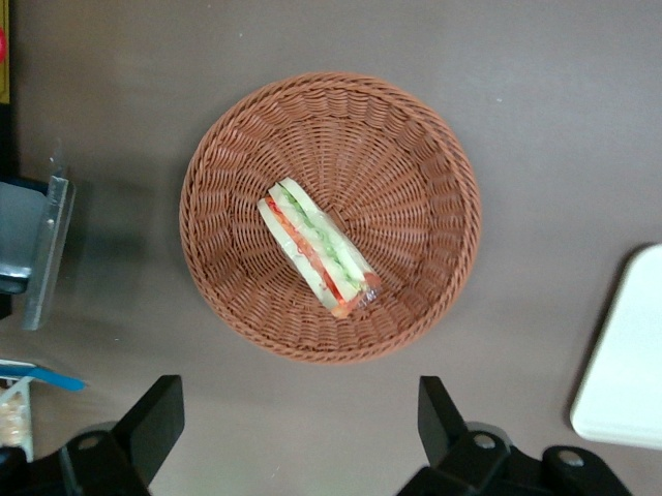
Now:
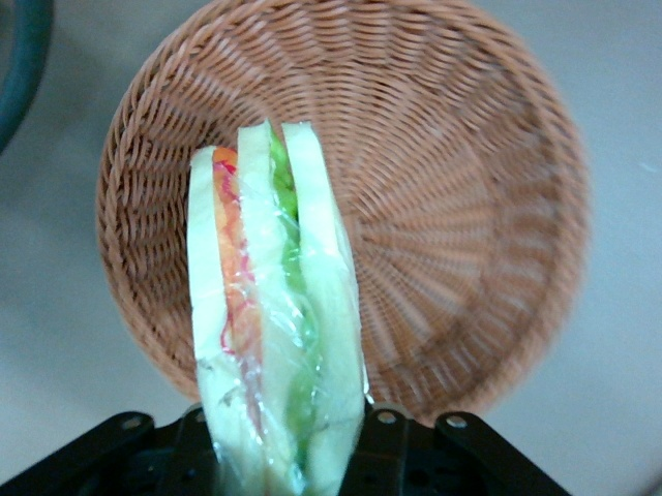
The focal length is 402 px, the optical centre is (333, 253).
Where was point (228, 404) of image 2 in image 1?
moved
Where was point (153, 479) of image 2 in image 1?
on the gripper
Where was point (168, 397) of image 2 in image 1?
[274, 371]
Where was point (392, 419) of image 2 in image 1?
on the gripper
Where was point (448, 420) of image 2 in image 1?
on the gripper
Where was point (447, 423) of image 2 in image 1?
on the gripper
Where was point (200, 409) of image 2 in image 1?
on the gripper
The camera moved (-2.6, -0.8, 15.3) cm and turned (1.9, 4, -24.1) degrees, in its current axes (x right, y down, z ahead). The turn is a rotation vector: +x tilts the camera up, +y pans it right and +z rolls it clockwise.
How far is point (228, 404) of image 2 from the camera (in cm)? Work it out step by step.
Same point in image 1: it moved, so can't triangulate
Depth ≈ 9.8 cm
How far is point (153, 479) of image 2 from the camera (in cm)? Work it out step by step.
Same point in image 1: it moves with the camera, so can't triangulate
Depth ≈ 8.4 cm
